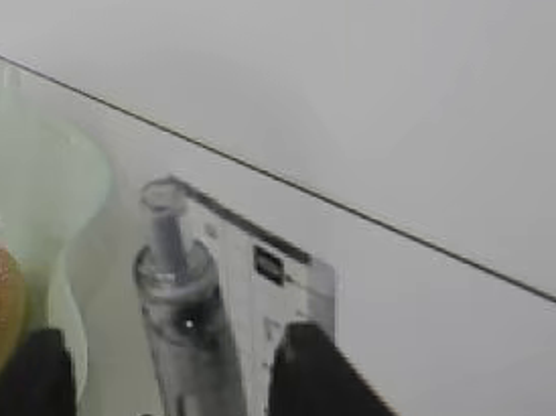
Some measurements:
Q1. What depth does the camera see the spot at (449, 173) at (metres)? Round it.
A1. 0.33

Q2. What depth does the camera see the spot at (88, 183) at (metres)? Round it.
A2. 0.33

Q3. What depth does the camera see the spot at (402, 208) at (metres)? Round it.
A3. 0.33

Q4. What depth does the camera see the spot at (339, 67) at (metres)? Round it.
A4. 0.37

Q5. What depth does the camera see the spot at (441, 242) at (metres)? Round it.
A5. 0.32

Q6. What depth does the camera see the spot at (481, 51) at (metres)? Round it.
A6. 0.35

